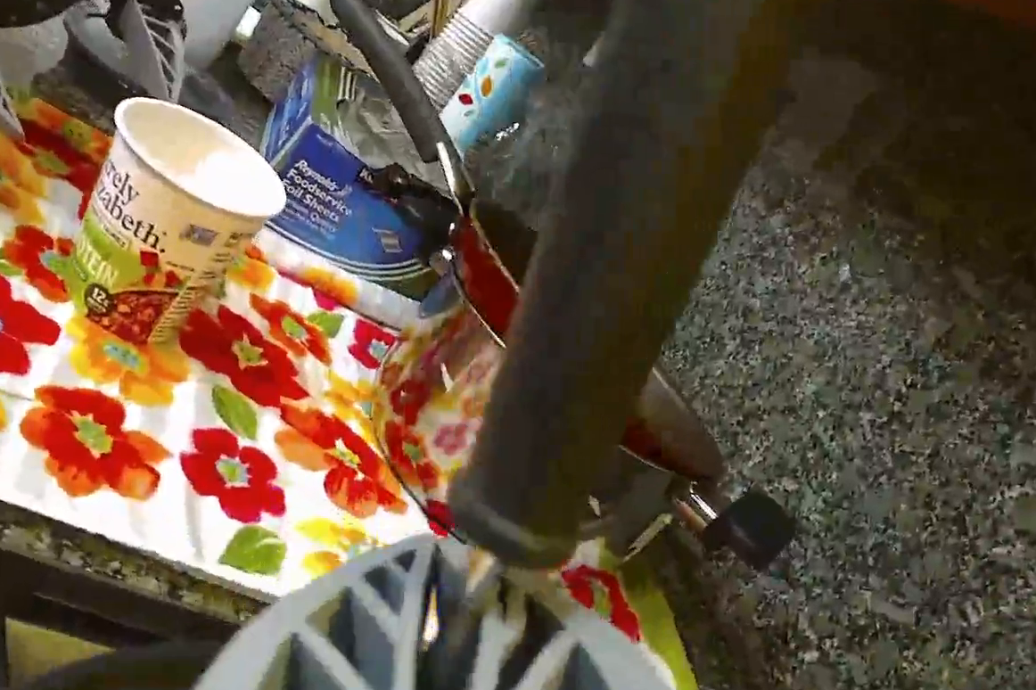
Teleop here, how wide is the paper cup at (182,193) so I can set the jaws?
About 7.7 centimeters.

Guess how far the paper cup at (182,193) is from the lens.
The depth is 37.8 centimeters.

